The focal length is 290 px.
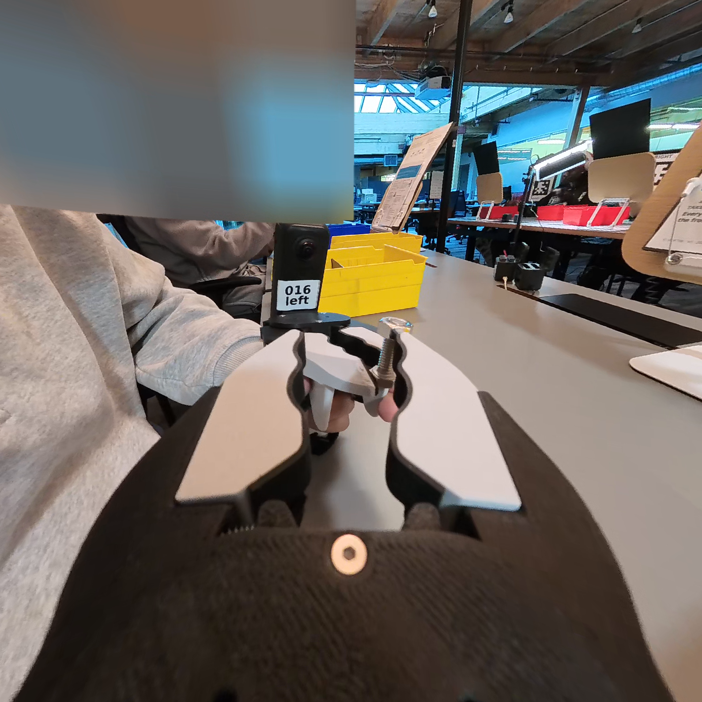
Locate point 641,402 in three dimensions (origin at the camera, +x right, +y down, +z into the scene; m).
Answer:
(0.319, 0.057, 0.323)

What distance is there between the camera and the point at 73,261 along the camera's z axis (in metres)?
0.264

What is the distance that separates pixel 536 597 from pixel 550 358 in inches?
17.80

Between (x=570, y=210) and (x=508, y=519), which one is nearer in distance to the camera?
(x=508, y=519)

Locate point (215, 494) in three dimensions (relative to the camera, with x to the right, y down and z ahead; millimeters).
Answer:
(-29, 31, 63)

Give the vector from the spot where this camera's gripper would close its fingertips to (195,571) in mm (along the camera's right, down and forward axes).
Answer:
(-25, 43, -98)

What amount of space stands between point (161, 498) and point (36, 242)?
30.7cm

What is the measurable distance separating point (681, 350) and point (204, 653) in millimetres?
612

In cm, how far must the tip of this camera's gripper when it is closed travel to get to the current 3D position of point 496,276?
78.0

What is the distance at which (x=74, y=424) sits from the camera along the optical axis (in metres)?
0.221

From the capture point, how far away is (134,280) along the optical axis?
340 millimetres

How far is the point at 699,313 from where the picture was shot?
2.323m

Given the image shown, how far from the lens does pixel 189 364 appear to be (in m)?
0.331

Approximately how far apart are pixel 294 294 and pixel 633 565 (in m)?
0.308

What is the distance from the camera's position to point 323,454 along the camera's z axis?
27.6 cm

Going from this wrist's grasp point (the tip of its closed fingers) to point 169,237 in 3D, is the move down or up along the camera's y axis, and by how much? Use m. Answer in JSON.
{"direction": "up", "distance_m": 0.334}

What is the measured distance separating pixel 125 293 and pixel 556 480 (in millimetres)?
400

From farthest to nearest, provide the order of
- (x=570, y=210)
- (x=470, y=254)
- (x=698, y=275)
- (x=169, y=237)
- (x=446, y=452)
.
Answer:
(x=470, y=254), (x=570, y=210), (x=169, y=237), (x=698, y=275), (x=446, y=452)

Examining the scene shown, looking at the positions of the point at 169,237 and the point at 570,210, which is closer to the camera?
the point at 169,237

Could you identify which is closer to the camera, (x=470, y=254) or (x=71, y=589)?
(x=71, y=589)

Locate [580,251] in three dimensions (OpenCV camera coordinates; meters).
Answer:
(1.412, -0.612, 1.809)

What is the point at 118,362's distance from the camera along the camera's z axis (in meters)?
0.305

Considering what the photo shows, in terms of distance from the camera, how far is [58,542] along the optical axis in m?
0.178

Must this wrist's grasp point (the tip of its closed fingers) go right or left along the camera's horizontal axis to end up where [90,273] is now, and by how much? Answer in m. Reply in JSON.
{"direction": "left", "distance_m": 0.244}

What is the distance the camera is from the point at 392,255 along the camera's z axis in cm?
70.0

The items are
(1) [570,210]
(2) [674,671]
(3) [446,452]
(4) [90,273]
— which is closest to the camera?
(3) [446,452]

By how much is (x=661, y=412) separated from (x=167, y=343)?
0.548 metres
